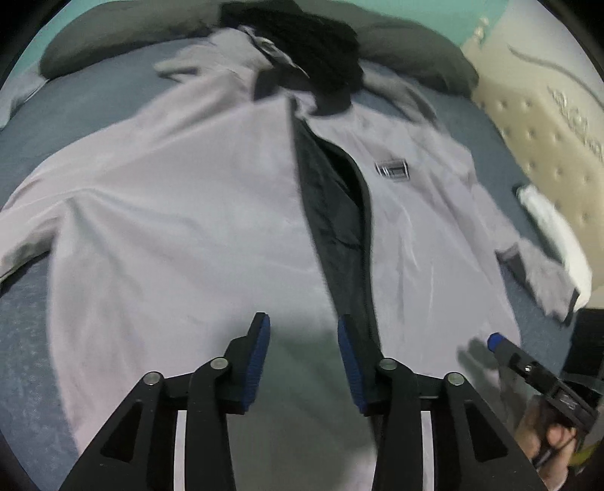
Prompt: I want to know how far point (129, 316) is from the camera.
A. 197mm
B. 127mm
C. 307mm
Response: B.

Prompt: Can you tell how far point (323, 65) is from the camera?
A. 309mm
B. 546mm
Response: A.

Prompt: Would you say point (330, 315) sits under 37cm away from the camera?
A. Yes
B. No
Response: A.

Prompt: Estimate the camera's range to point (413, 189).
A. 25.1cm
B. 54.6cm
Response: A.

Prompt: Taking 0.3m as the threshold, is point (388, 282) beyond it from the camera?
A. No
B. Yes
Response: A.

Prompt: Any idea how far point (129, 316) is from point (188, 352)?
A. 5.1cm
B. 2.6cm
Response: A.

